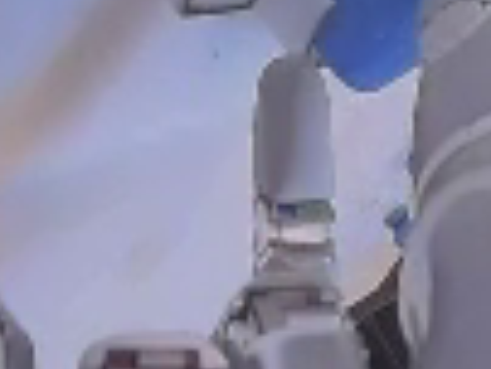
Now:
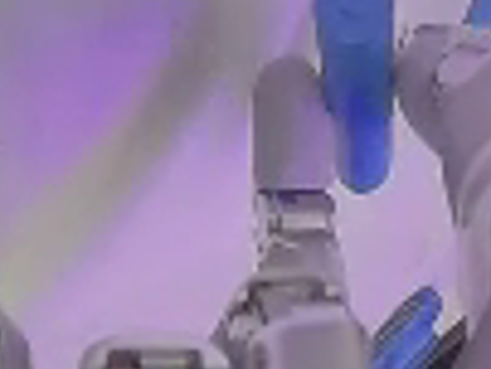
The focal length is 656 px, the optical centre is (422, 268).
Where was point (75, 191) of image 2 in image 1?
out of view
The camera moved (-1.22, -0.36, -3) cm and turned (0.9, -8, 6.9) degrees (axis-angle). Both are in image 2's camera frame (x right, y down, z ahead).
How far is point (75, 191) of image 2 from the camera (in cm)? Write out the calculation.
In image 1: out of view, so can't triangulate
Estimated depth ≈ 12.6 cm
